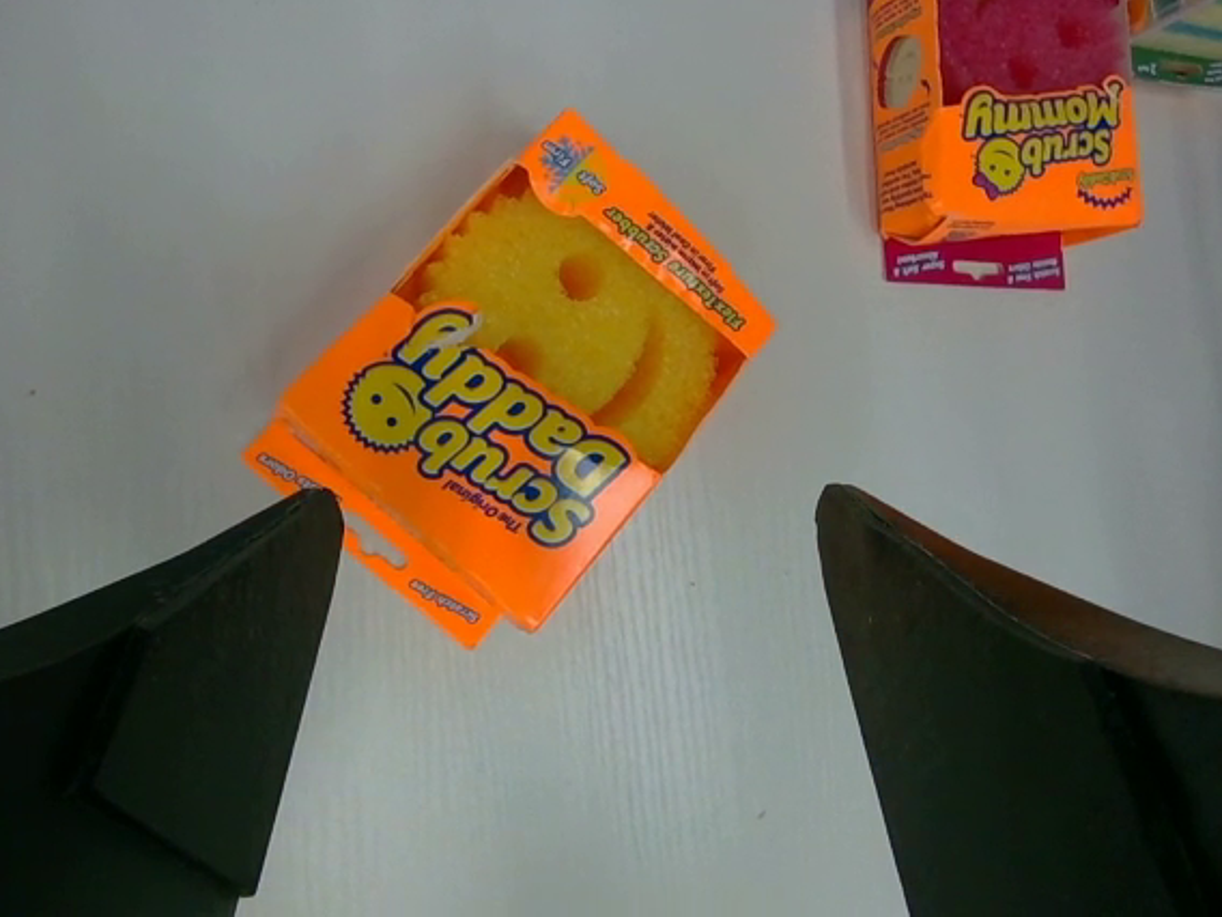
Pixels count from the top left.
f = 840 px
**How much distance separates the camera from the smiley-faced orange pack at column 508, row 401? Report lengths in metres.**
0.257 metres, roughly.

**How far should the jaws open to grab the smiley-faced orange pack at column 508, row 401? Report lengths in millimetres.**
roughly 101 millimetres

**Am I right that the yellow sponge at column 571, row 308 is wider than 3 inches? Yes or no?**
no

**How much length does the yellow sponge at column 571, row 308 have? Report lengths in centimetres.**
I'd say 9.7 centimetres.

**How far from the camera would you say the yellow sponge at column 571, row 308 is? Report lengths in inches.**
I'd estimate 10.6 inches.

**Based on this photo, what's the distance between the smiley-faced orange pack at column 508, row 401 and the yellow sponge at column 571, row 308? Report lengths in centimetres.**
My estimate is 3.7 centimetres.

